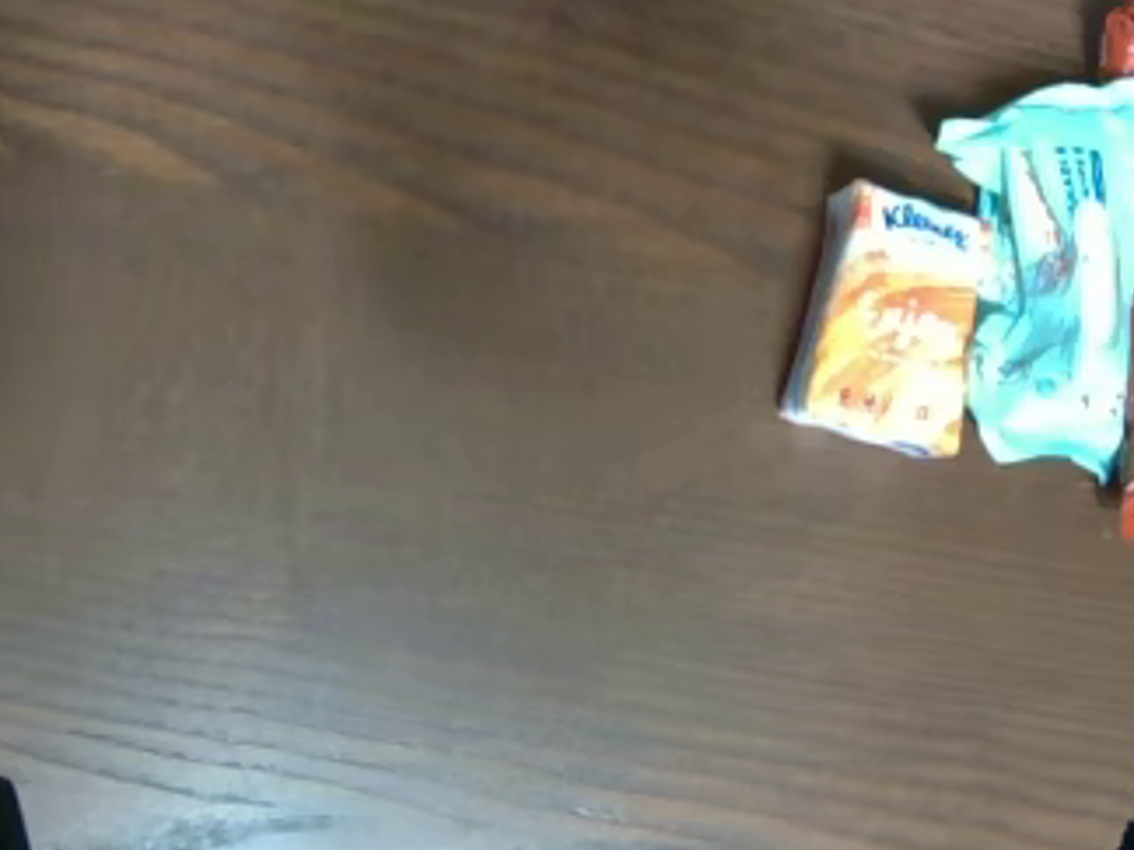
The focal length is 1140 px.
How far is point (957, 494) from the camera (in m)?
0.368
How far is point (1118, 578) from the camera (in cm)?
37.4
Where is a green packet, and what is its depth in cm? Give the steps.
Location: (1058, 159)
Edge pixels: (1006, 459), (1061, 85)
Apparent size = sqrt((1061 - 1006)^2 + (459 - 85)^2) = 378 px
Actual size ≈ 11.4 cm
Depth = focal length * actual size / apparent size = 1140 * 11.4 / 378 = 34.4 cm
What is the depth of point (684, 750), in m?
0.351
